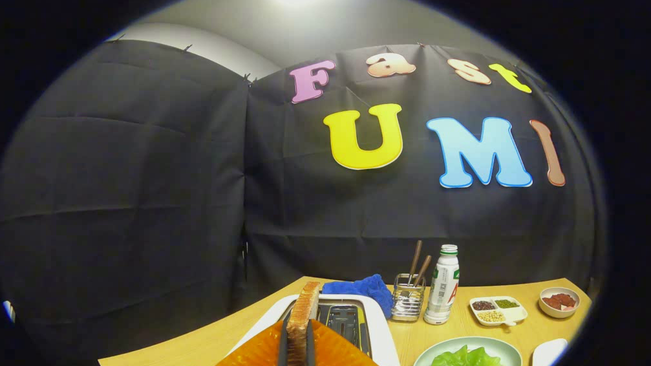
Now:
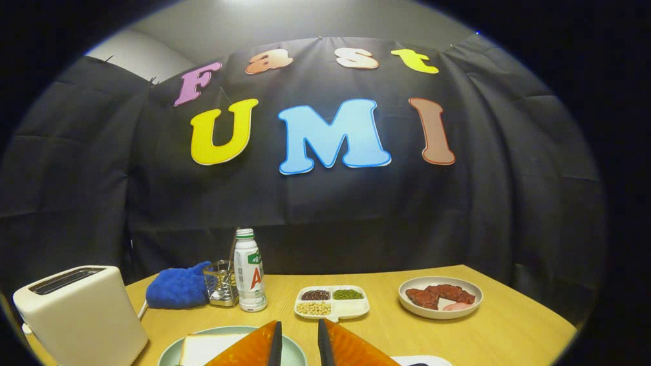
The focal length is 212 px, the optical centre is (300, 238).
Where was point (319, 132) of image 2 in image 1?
[472, 147]
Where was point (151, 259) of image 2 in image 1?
[276, 265]
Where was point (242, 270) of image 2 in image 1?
[445, 286]
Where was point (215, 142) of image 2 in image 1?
[362, 146]
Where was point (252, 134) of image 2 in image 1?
[404, 142]
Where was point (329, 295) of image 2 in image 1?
[493, 304]
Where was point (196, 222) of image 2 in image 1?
[346, 229]
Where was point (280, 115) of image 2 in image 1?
[428, 125]
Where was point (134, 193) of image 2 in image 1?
[256, 194]
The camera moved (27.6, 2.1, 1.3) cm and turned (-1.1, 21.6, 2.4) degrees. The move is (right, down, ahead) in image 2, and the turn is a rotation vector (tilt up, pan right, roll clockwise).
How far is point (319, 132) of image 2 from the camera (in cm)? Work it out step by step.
Match in image 1: (472, 147)
Lens distortion: too large to triangulate
Estimated depth ≈ 61.3 cm
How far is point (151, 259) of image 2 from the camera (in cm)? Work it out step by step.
Match in image 1: (276, 265)
Lens distortion: too large to triangulate
Estimated depth ≈ 81.9 cm
